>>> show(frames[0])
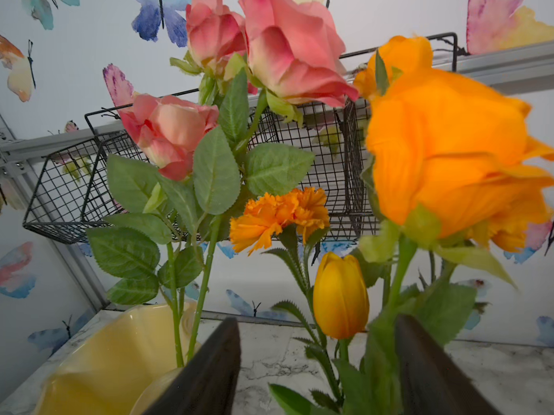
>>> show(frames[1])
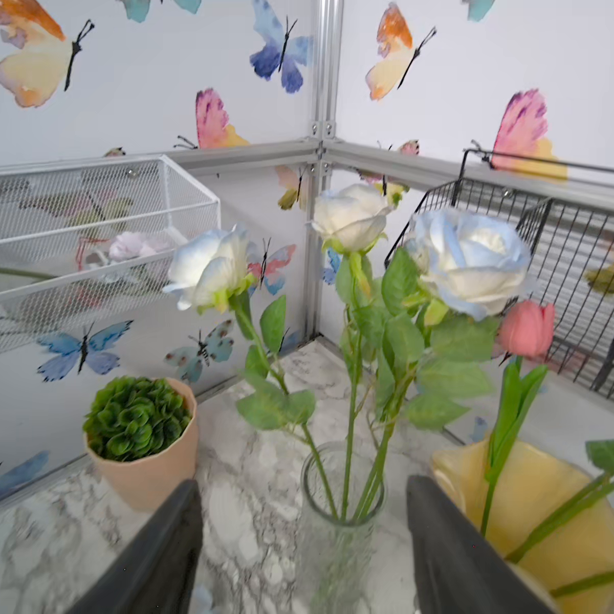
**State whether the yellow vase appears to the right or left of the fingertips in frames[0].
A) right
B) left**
B)

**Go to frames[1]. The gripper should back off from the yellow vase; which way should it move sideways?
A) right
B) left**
B)

